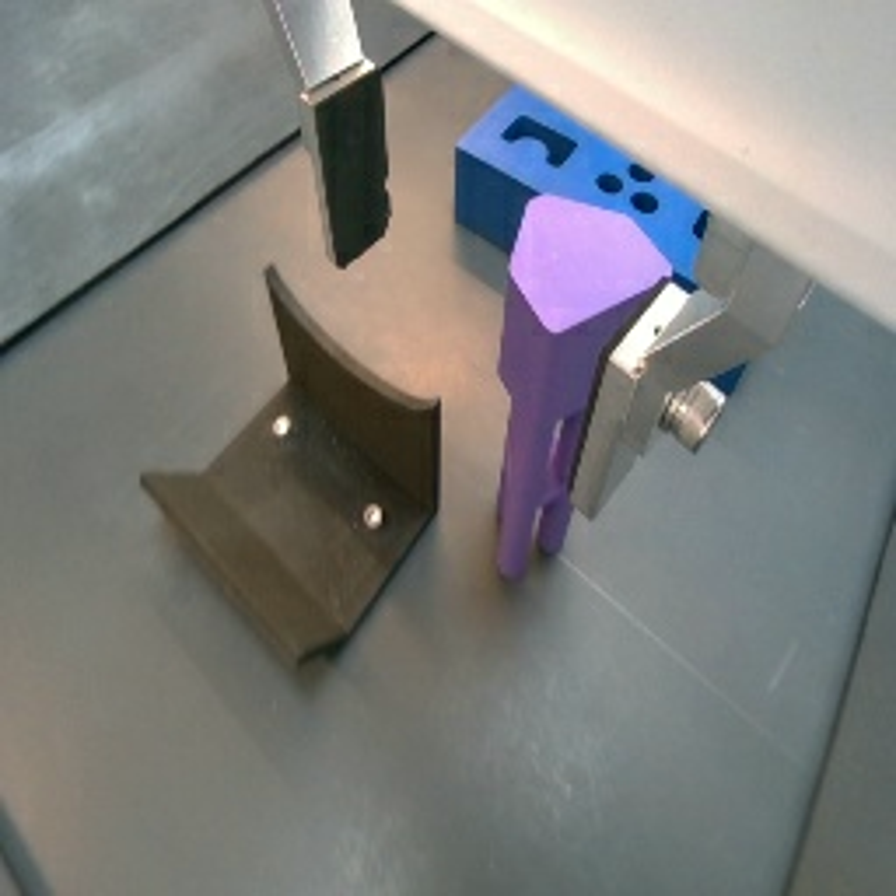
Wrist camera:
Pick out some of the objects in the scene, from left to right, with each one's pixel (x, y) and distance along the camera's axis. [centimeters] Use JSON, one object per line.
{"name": "black plastic bracket", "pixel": [306, 516], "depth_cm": 30.9}
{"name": "blue block with holes", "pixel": [523, 148], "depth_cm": 39.7}
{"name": "purple plastic block", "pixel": [582, 274], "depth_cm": 18.7}

